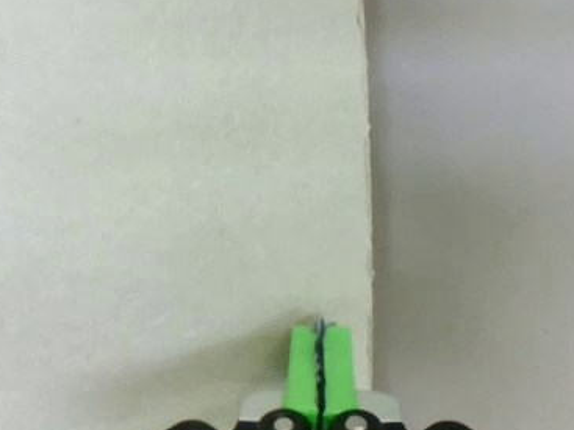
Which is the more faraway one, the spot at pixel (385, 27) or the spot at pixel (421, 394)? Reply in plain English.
The spot at pixel (421, 394) is more distant.
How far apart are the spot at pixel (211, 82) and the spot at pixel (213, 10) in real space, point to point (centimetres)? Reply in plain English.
They're about 1.8 cm apart.
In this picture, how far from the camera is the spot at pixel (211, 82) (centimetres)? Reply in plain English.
The camera is 13.0 cm from the spot at pixel (211, 82).
